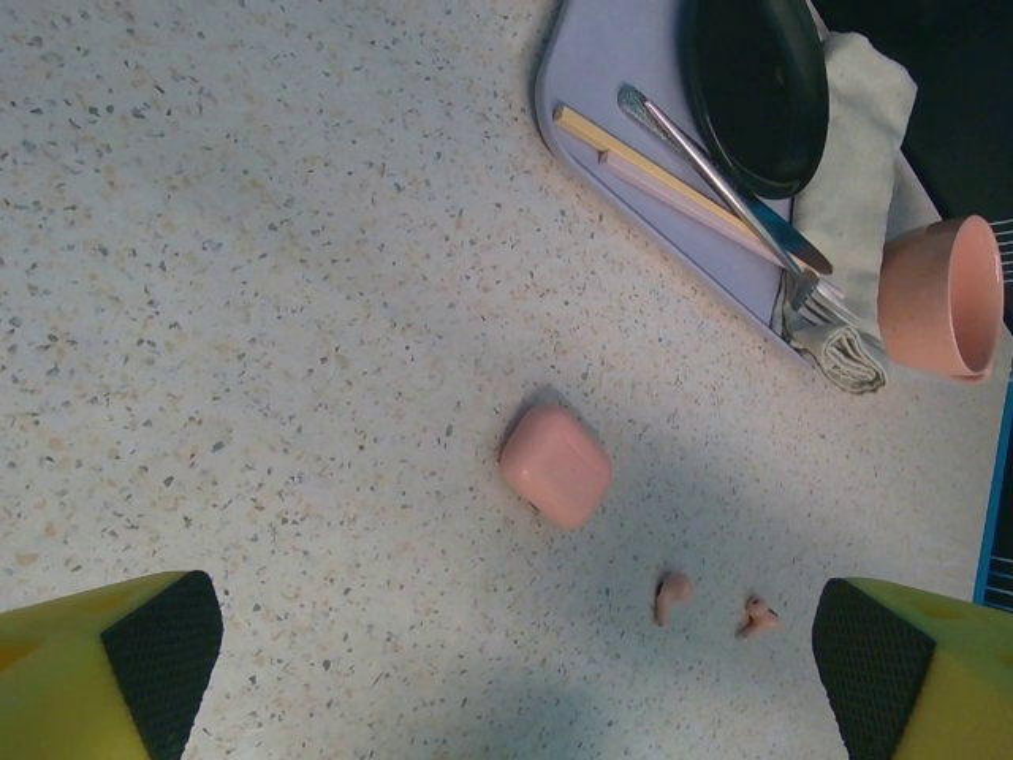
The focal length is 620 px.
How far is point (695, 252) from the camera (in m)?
0.368
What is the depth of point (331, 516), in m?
0.242
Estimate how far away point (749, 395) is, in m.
0.411
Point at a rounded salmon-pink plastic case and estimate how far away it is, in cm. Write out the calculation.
Position in the image: (554, 463)
Opposite edges: (528, 499), (586, 432)
Size in pixels = √((586 − 528)² + (499 − 432)²) = 89 px
Actual size ≈ 4.3 cm
Depth = focal length × actual size / size in pixels = 620 × 4.3 / 89 = 30.0 cm
